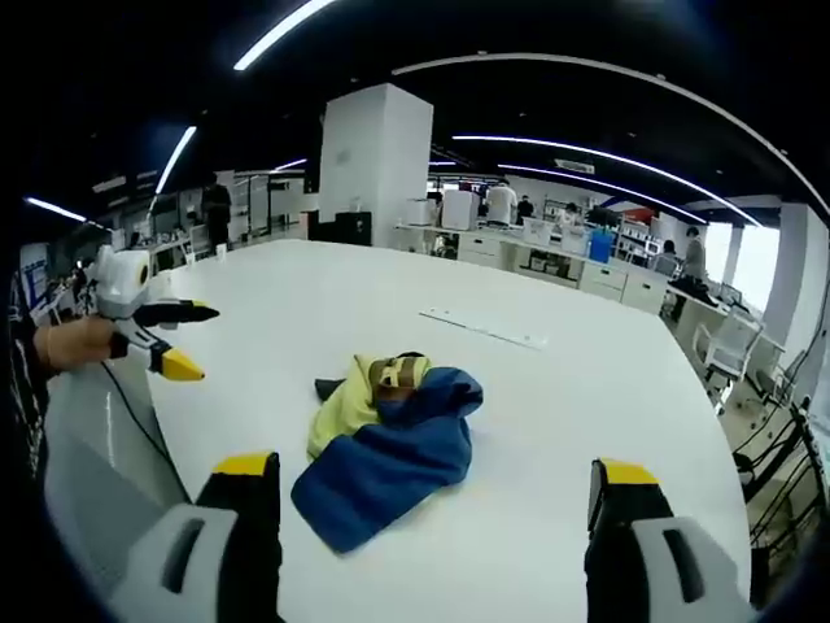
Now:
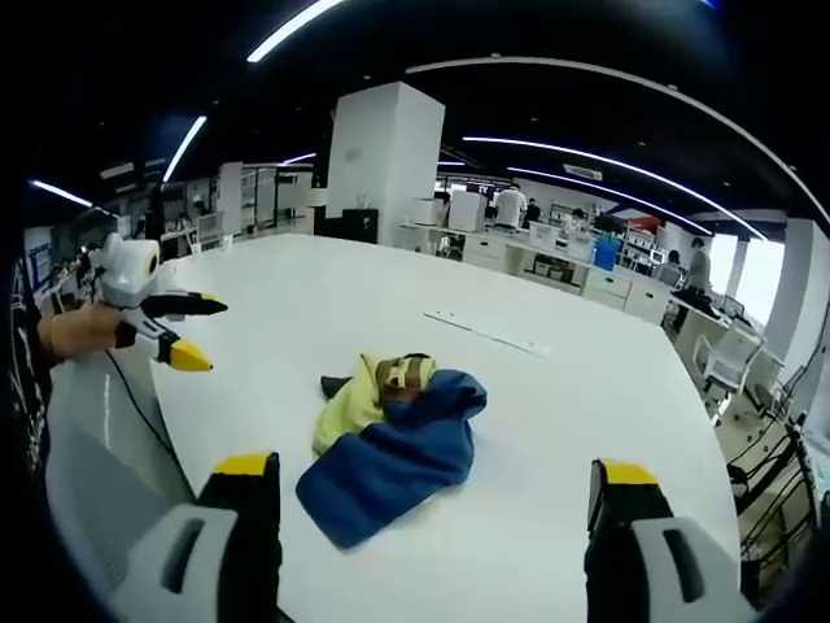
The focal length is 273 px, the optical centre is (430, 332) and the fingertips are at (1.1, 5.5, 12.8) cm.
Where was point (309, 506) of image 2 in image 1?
[304, 510]
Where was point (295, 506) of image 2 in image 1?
[290, 510]
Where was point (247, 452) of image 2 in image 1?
[246, 452]
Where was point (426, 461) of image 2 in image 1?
[421, 460]
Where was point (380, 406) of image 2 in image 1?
[374, 407]
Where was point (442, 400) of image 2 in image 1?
[437, 397]
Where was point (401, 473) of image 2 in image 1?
[396, 473]
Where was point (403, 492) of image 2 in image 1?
[400, 492]
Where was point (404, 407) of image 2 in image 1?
[398, 407]
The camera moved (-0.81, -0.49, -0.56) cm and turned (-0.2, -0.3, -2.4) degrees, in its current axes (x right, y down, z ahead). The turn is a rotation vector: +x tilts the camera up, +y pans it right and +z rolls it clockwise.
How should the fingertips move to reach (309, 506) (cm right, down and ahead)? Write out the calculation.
Match in image 1: (304, 510)
Lens distortion: too large to triangulate
Depth by eye ~ 20.4 cm
Right of the camera ~ -11.6 cm
Down from the camera ~ 16.6 cm
From the fingertips = (right, down, depth) - fingertips = (-11.6, 16.6, 20.4) - (1.1, 5.5, 12.8) = (-12.7, 11.1, 7.6) cm
Between the fingers? no
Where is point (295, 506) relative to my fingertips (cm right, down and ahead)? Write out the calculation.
Match in image 1: (290, 510)
Lens distortion: too large to triangulate
Depth by eye ~ 20.1 cm
Right of the camera ~ -13.1 cm
Down from the camera ~ 16.8 cm
From the fingertips = (right, down, depth) - fingertips = (-13.1, 16.8, 20.1) - (1.1, 5.5, 12.8) = (-14.2, 11.3, 7.3) cm
Between the fingers? no
